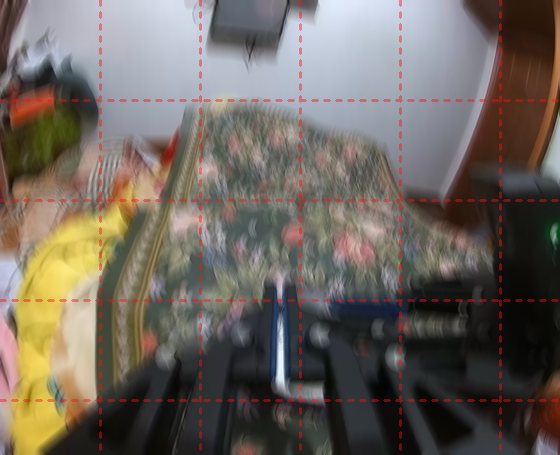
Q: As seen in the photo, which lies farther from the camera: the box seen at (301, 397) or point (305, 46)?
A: point (305, 46)
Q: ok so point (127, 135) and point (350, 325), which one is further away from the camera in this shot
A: point (127, 135)
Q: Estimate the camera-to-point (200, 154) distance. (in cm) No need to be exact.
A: roughly 52 cm
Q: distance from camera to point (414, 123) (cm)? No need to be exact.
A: roughly 158 cm
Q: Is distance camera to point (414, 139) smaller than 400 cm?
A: yes
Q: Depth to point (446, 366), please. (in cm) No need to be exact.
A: roughly 8 cm
